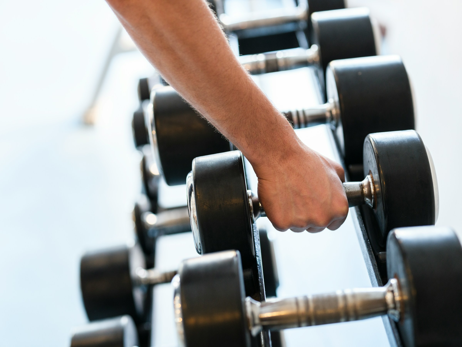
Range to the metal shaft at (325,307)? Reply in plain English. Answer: Its depth is about 68.2 cm.
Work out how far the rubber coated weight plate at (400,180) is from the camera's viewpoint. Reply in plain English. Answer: The depth is 76.2 cm.
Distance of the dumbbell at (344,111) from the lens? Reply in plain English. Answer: Around 89.7 cm.
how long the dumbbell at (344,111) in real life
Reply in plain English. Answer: About 34.3 cm.
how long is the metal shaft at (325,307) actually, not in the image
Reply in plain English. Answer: Roughly 15.0 cm.
